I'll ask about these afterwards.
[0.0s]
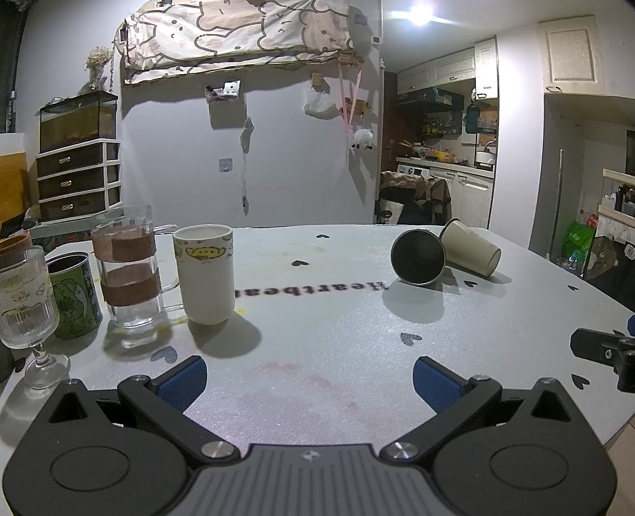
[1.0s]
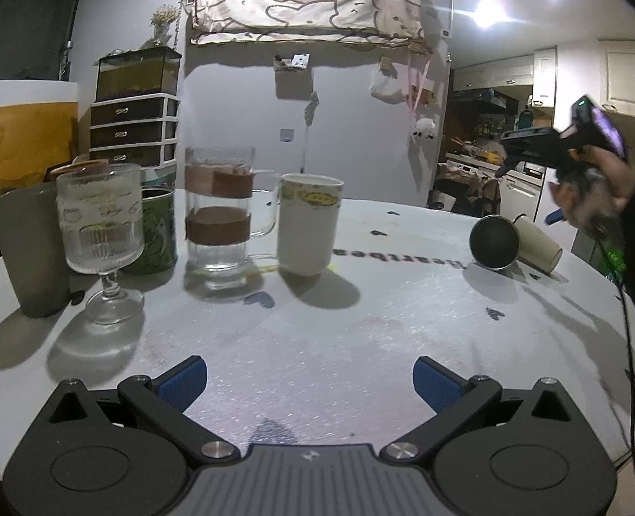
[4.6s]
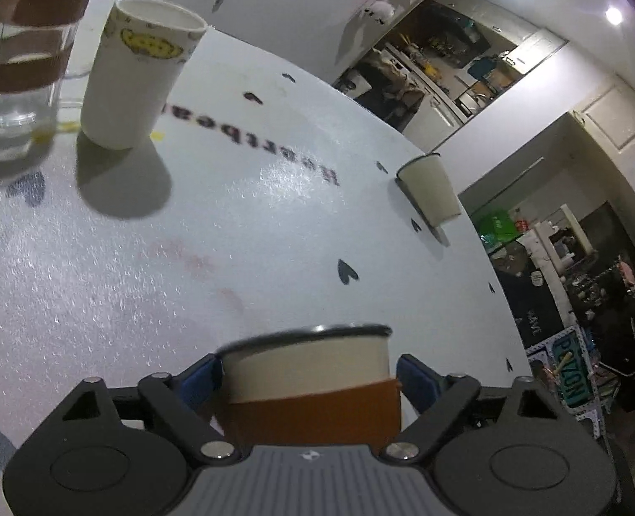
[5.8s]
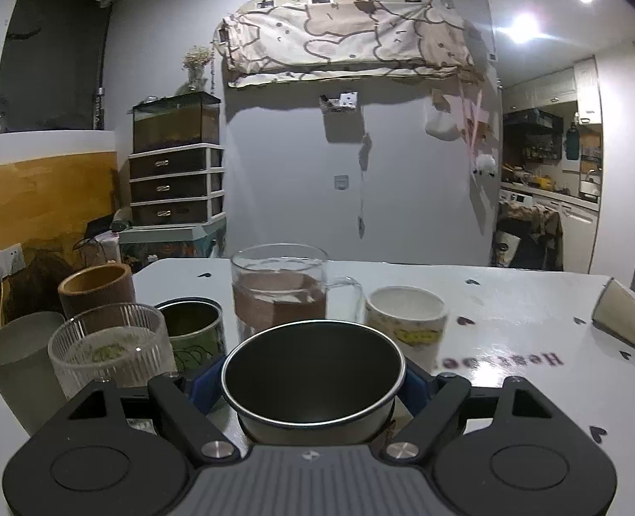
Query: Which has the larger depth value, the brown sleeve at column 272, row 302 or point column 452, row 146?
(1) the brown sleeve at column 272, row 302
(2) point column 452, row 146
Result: (2)
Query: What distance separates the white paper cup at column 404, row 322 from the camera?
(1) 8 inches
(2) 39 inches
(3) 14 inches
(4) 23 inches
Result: (1)
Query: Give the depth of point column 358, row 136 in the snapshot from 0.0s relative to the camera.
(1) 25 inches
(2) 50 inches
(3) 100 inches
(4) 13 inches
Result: (2)
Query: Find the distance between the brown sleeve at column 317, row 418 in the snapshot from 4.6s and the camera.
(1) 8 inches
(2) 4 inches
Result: (2)
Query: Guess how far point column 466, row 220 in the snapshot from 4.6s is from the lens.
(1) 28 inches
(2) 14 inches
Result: (1)
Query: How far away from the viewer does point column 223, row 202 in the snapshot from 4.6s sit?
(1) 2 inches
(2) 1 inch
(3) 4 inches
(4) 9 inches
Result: (4)
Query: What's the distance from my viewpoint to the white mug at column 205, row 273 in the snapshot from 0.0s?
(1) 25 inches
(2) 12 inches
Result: (2)
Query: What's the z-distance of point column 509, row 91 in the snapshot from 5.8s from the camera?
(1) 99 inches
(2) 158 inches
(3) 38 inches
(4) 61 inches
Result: (1)
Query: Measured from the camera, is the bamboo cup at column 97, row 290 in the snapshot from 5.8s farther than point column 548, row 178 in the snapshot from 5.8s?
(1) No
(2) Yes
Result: (1)
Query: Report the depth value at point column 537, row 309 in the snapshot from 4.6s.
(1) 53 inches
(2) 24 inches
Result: (1)
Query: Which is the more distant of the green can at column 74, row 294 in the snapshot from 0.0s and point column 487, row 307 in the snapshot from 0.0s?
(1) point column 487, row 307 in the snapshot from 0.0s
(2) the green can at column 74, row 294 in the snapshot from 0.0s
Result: (1)
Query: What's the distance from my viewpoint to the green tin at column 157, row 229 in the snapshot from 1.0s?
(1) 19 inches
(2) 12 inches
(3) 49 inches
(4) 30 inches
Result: (2)
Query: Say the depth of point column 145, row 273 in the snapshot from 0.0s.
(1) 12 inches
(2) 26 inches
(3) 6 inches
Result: (1)
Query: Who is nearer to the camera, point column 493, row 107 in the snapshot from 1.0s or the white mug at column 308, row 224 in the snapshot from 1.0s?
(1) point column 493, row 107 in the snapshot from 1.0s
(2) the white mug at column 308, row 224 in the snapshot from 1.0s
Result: (2)
